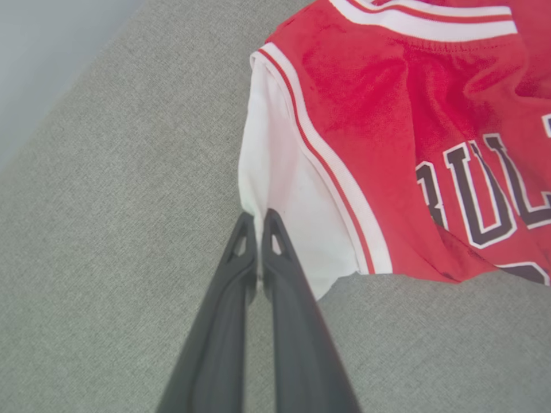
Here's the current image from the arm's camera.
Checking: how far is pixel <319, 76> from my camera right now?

about 16.5 cm

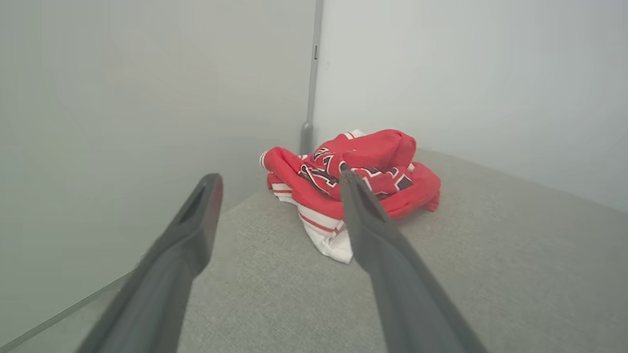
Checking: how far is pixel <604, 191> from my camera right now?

about 58.6 cm

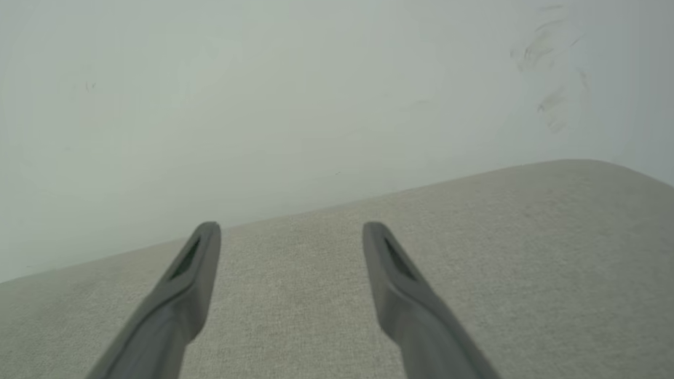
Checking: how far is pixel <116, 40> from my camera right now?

about 55.5 cm

